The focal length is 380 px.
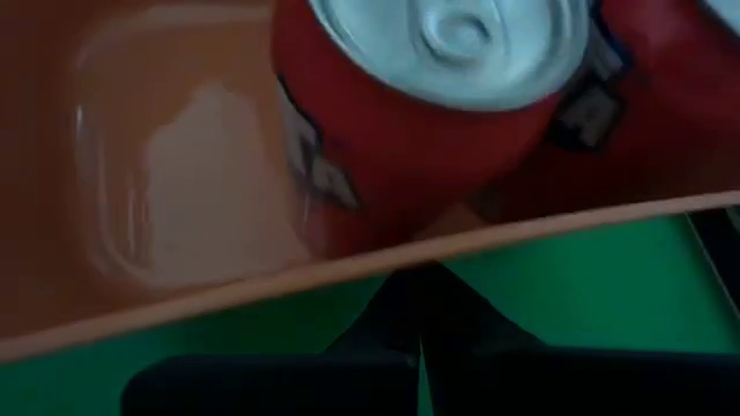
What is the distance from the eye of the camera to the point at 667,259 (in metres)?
0.210

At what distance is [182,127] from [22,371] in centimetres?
11.6

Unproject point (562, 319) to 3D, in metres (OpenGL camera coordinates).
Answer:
(0.095, -0.055, -0.189)

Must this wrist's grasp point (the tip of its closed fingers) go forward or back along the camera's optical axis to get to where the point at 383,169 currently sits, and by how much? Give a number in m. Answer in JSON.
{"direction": "back", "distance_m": 0.031}

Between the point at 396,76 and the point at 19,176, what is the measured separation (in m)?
0.175

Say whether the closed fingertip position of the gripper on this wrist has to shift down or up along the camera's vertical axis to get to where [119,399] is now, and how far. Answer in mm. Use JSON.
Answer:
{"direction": "down", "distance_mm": 56}

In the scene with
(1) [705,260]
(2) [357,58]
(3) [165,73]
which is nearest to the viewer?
(2) [357,58]

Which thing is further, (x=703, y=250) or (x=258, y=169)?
(x=703, y=250)

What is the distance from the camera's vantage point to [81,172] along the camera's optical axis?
0.169 m

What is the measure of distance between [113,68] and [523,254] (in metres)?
0.225

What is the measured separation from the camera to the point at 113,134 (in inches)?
6.92

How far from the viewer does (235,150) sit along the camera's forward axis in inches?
7.16

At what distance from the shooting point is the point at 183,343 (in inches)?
6.15

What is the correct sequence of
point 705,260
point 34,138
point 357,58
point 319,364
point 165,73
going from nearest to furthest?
1. point 319,364
2. point 357,58
3. point 34,138
4. point 165,73
5. point 705,260

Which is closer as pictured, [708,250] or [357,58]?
[357,58]

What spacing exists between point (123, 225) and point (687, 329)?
0.285 meters

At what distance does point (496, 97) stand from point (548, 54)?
17 millimetres

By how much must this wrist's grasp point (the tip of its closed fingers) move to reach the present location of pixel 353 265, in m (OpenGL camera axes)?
(-0.014, 0.009, 0.042)

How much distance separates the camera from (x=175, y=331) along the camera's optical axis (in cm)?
15.7

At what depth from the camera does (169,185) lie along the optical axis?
17.3 cm

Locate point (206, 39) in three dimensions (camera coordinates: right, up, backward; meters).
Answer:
(-0.086, 0.088, -0.193)

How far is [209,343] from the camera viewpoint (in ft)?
0.518

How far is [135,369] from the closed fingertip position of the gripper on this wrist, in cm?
12.4

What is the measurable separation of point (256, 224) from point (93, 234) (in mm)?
69

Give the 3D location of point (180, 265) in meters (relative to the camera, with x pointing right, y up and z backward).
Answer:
(-0.084, -0.024, -0.164)

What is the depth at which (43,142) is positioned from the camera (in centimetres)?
16.4
